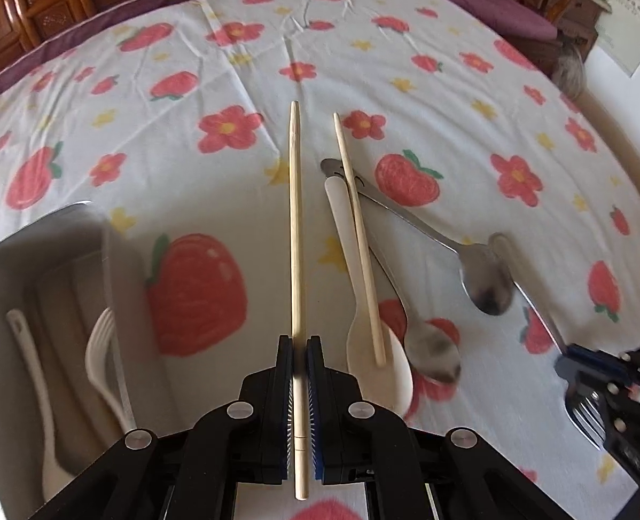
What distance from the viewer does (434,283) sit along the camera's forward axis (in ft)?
0.647

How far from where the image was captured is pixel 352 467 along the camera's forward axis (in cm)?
6.6

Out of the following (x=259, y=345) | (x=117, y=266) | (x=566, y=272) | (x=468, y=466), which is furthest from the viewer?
(x=566, y=272)

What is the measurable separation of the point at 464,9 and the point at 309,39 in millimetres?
605

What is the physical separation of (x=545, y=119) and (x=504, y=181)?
5.76 inches

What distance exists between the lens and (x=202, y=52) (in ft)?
0.967

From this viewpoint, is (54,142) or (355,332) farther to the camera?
(54,142)

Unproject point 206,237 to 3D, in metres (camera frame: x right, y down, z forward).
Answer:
(-0.073, -0.015, 0.204)

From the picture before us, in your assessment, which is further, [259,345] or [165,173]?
[165,173]

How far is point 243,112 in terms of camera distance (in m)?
0.251

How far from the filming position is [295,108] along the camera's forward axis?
0.248m

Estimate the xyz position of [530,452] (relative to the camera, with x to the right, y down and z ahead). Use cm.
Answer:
(13.9, 12.3, 15.3)

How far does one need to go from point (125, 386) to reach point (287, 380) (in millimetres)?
77

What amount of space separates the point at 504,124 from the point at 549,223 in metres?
0.111

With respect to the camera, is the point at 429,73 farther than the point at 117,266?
Yes

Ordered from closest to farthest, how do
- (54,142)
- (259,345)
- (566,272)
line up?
(259,345), (566,272), (54,142)

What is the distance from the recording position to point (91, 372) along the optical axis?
142 millimetres

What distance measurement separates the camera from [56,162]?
23.1 centimetres

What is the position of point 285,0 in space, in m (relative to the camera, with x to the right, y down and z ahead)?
(-0.042, -0.369, 0.359)

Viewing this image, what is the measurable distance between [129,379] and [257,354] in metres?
0.075

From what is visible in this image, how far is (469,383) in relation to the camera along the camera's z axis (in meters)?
0.173

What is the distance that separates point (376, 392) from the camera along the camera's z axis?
16.0 cm

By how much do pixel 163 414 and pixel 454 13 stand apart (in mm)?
605
